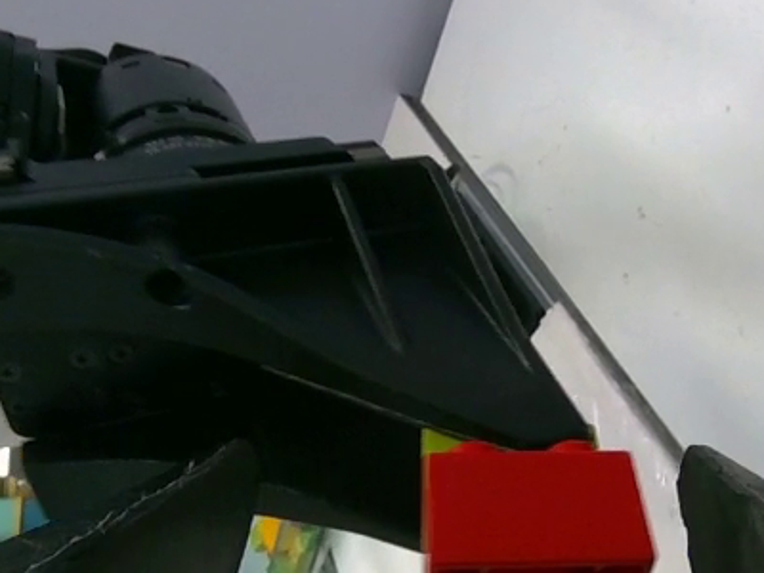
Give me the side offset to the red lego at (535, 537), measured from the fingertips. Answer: right: 1.2 cm
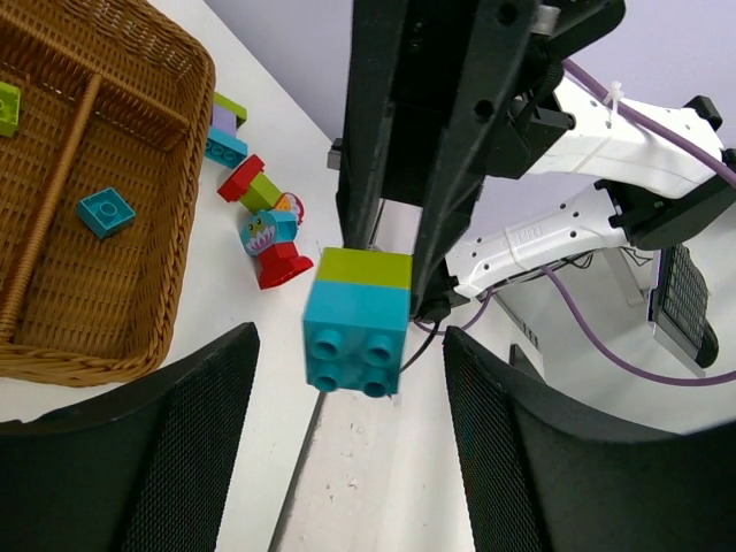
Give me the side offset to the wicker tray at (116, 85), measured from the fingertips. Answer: left: 22.5 cm
